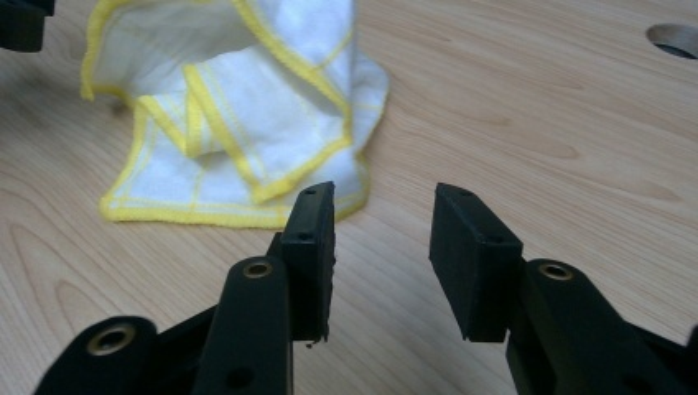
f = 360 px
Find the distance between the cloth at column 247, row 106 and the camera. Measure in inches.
7.1 inches
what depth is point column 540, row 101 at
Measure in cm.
23.1 centimeters
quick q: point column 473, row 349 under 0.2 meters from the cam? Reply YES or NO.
YES
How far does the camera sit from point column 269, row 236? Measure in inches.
6.9 inches
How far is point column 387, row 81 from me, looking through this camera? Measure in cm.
22.7 centimeters
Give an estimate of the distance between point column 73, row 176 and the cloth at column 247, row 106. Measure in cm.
11.1 centimeters
